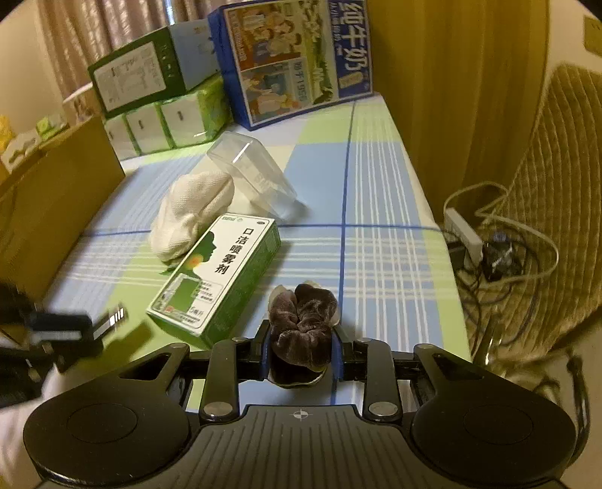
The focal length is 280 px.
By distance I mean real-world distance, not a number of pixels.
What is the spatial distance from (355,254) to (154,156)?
431 mm

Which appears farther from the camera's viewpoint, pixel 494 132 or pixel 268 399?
pixel 494 132

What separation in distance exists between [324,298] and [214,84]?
0.461 m

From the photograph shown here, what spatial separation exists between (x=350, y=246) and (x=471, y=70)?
59.7 cm

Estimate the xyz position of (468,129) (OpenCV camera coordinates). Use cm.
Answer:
(43.3, -33.5, 57.1)

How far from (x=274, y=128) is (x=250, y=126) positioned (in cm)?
4.2

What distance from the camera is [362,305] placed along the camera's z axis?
0.202 meters

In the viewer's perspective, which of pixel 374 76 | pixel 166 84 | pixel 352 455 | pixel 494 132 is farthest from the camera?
pixel 494 132

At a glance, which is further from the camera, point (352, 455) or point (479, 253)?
point (479, 253)

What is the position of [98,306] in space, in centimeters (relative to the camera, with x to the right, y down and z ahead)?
(-20.6, 4.7, 23.3)

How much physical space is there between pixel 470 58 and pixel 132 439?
30.02 inches

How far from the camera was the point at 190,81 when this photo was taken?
0.381 meters

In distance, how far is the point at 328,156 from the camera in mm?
350

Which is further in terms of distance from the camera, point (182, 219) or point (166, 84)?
point (166, 84)

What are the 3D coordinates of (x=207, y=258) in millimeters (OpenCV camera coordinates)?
(-72, -2, 213)

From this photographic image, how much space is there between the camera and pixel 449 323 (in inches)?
7.08

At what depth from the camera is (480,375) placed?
0.063m

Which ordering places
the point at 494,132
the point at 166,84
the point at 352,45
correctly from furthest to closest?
the point at 494,132 > the point at 352,45 > the point at 166,84

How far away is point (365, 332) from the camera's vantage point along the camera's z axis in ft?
0.613

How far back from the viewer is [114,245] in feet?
0.973

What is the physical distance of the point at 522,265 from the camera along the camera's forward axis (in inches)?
21.07

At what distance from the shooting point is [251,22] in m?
0.314

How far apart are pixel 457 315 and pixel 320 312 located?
118 mm
